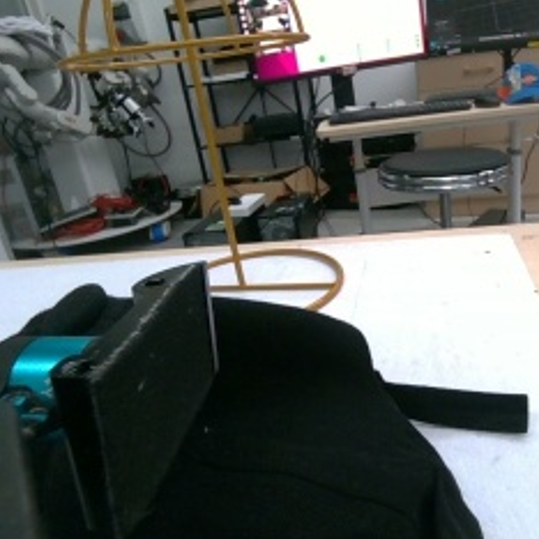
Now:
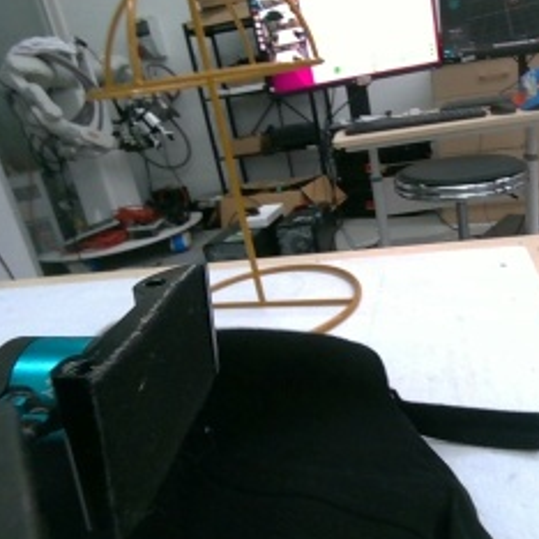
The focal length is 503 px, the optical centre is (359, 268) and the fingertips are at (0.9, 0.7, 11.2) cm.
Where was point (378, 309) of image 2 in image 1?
[361, 294]
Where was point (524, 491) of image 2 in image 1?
[508, 473]
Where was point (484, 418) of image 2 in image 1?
[469, 399]
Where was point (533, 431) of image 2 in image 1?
[518, 414]
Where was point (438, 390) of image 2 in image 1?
[422, 373]
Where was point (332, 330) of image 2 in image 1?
[315, 310]
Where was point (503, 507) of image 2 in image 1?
[487, 489]
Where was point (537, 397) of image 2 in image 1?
[522, 380]
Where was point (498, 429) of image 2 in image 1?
[483, 411]
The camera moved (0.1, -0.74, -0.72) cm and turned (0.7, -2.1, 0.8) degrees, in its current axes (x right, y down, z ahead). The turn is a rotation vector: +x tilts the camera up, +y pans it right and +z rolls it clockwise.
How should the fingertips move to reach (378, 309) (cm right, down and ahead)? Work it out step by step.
Same point in image 1: (361, 294)
Lens distortion: small
With the camera's turn undone = (361, 294) rotated by (-0.7, 2.1, -0.8) degrees = (380, 300)
Disparity in y = 300 - 309 = -9 px, too small to triangulate
Depth: about 37.8 cm
Right of the camera = (x - centre x) * depth / focal length = (378 - 359) * 37.8 / 503 = 1.4 cm
Down from the camera = (y - centre y) * depth / focal length = (309 - 268) * 37.8 / 503 = 3.1 cm
From the fingertips = (right, down, depth) - fingertips = (1.4, 3.1, 37.8) - (0.9, 0.7, 11.2) = (0.5, 2.4, 26.6) cm
Would closing now pinch that exact spot? no
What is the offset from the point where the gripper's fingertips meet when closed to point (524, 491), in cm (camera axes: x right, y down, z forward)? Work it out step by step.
Same point in image 1: (508, 473)
Lens distortion: small
With the camera's turn undone = (508, 473) rotated by (-0.7, 2.1, -0.8) degrees = (532, 480)
Disparity in y = 480 - 491 = -11 px
Pixels from centre = 480 - 268 = 212 px
Depth = (focal length * move down - pixels from centre * move ahead) / disparity = (503 * (-0.74) - 212 * (-0.72)) / (-11) = (-372.22 - (-152.64)) / (-11) = -219.58 / (-11) = 20.0 cm
Right of the camera = (x - centre x) * depth / focal length = (524 - 359) * 20.0 / 503 = 6.6 cm
Down from the camera = (y - centre y) * depth / focal length = (491 - 268) * 20.0 / 503 = 8.9 cm
From the fingertips = (right, down, depth) - fingertips = (6.6, 8.9, 20.0) - (0.9, 0.7, 11.2) = (5.7, 8.2, 8.8) cm
Would closing now pinch that exact spot? no
